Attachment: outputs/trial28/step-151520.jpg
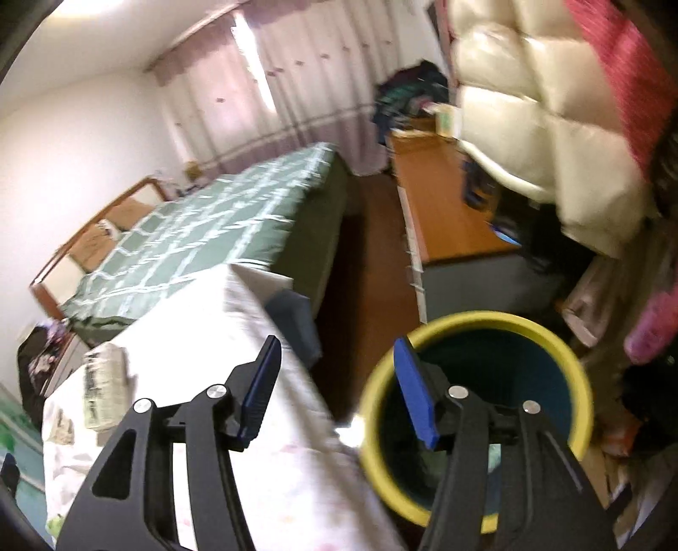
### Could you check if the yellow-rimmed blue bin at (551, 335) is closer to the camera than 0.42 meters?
Yes

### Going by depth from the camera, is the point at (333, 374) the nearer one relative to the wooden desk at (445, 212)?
No

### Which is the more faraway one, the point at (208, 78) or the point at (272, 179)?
The point at (208, 78)

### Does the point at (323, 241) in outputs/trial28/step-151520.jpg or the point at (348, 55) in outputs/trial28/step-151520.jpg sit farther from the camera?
The point at (348, 55) in outputs/trial28/step-151520.jpg

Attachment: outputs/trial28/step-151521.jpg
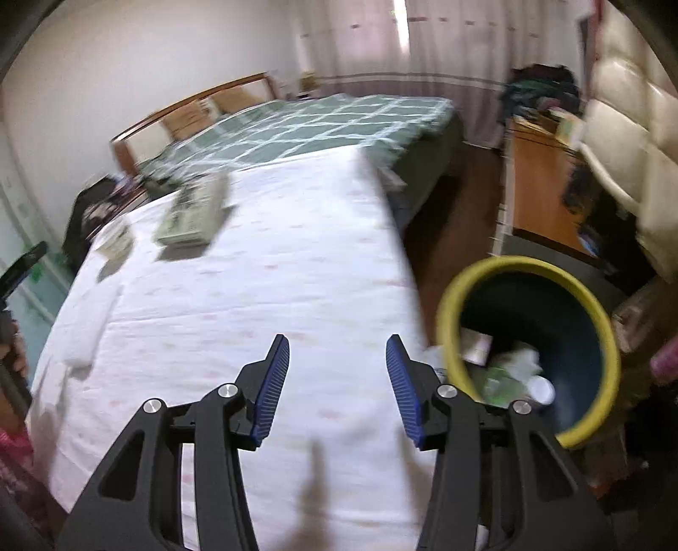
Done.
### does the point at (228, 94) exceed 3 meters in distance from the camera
No

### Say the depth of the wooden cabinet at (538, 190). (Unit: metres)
0.6 meters

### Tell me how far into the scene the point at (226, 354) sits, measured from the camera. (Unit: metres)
0.2 meters

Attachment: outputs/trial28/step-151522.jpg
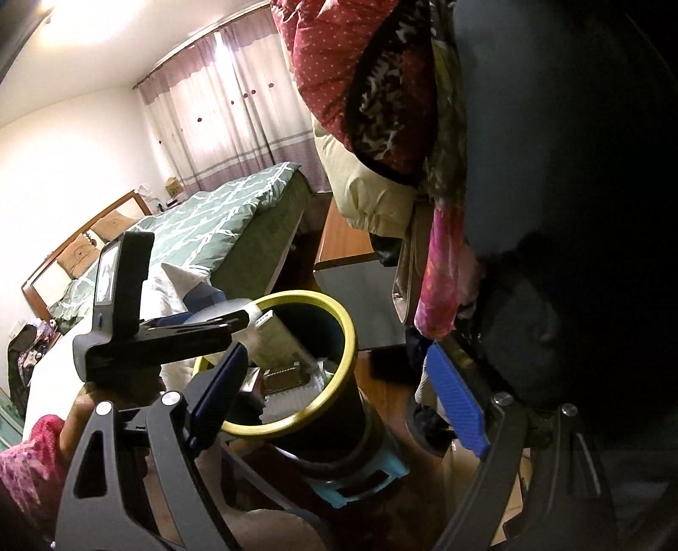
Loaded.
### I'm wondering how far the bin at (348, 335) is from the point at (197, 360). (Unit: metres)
0.2 meters

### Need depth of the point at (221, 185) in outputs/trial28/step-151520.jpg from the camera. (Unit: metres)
1.9 meters

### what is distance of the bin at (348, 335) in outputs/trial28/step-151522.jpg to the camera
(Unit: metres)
0.3 meters

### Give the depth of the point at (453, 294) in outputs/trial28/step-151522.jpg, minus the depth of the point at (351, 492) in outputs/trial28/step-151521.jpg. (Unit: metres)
0.1 meters

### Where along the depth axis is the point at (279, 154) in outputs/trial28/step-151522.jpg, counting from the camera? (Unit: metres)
2.8 meters

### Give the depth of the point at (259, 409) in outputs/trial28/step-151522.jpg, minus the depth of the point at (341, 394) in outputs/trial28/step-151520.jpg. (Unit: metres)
-0.7 meters

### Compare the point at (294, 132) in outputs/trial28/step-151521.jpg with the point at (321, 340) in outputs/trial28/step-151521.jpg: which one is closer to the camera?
The point at (321, 340) in outputs/trial28/step-151521.jpg

